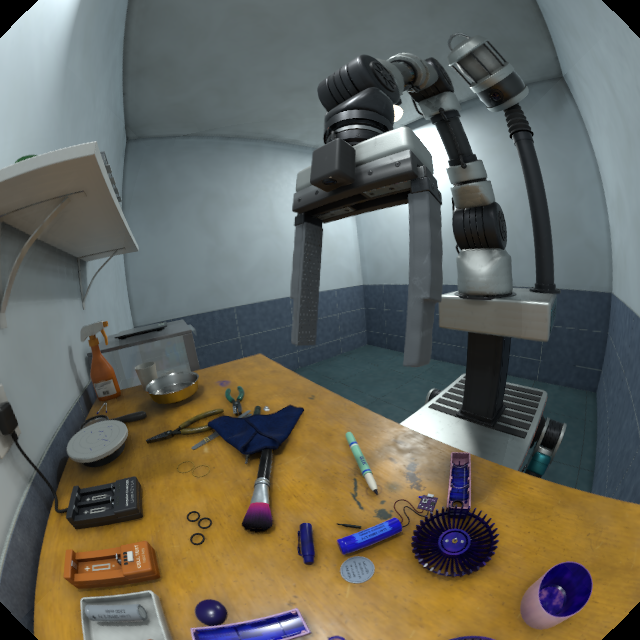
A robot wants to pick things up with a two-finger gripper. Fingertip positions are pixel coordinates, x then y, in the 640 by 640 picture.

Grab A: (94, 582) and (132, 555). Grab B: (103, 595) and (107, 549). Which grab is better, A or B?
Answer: B

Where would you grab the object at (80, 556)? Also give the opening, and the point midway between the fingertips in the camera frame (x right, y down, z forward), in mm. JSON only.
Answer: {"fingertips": [[114, 595], [115, 546]], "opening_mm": 72, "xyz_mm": [-217, 264, 110]}

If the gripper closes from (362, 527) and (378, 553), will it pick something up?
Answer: Yes

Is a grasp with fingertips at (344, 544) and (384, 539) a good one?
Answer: No

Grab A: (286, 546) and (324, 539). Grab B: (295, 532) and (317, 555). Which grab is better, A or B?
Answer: A

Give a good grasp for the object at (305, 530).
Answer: [[286, 546], [325, 543]]

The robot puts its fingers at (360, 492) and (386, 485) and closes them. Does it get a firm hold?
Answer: No

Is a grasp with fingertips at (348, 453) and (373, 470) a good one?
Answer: No

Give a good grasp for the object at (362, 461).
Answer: [[348, 465], [372, 459]]

